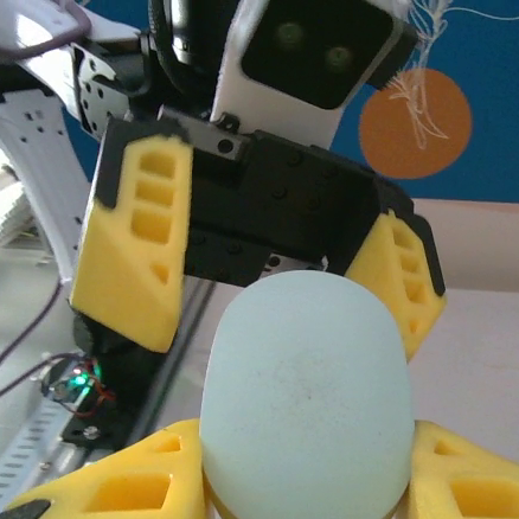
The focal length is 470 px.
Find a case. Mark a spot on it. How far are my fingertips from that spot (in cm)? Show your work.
Where the fingertips would meet: pixel (310, 451), depth: about 9.4 cm
Case: pixel (306, 415), depth: about 8.1 cm
Forward = object depth - fingertip depth = 8.1 - 9.4 = -1.3 cm
Right of the fingertips: about -0.1 cm
Down from the fingertips: about -1.1 cm
Straight-line distance = sqrt(forward^2 + right^2 + down^2) = sqrt((-1.3)^2 + (-0.1)^2 + (-1.1)^2) = 1.7 cm
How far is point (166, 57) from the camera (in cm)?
22.1
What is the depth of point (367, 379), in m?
0.09
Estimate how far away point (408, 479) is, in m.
0.07
